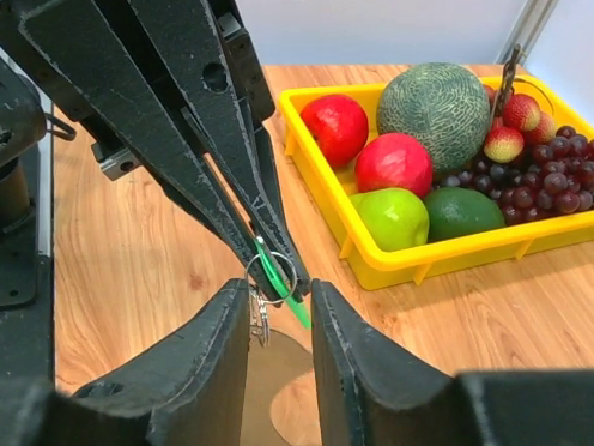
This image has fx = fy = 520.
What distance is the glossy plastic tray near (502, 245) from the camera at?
46.7 cm
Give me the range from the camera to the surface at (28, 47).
14.8 cm
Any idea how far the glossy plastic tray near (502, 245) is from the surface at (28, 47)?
42.0 cm
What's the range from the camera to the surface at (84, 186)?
49.8 cm
